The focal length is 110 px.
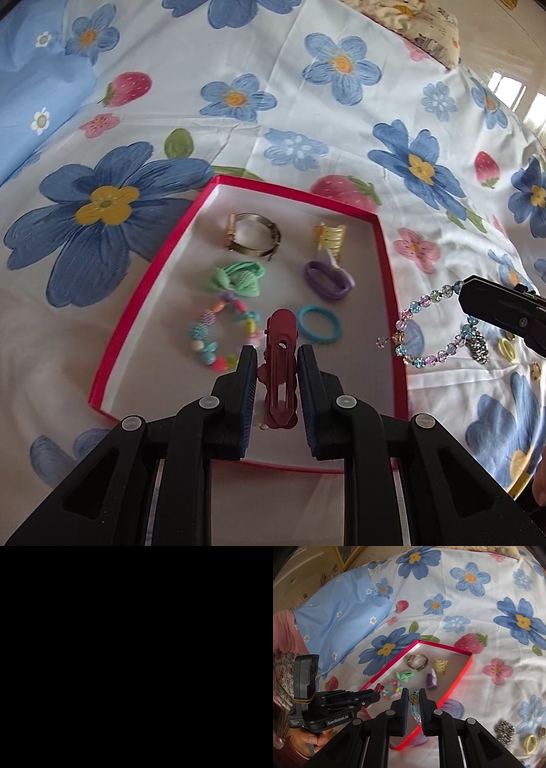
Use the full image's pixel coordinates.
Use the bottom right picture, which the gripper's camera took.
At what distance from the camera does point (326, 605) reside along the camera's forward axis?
0.552 metres

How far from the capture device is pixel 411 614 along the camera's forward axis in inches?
22.11

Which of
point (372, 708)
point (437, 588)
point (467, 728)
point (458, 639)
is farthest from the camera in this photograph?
point (437, 588)

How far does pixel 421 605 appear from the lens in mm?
540

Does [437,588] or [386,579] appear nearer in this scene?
[437,588]

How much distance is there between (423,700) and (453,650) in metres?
0.247

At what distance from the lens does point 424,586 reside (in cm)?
47.6

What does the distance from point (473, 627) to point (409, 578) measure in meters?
0.423

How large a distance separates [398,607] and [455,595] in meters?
0.375

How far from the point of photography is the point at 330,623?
0.581 meters

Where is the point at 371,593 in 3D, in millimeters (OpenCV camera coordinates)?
(-295, -498, 707)

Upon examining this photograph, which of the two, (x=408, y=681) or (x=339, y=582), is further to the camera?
(x=339, y=582)

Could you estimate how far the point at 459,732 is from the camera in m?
0.054

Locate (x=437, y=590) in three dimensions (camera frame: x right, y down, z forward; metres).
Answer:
(0.134, -0.327, 0.450)

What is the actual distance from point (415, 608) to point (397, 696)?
19.01 inches

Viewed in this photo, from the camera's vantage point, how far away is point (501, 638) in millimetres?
253

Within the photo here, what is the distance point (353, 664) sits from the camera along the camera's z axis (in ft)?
1.506
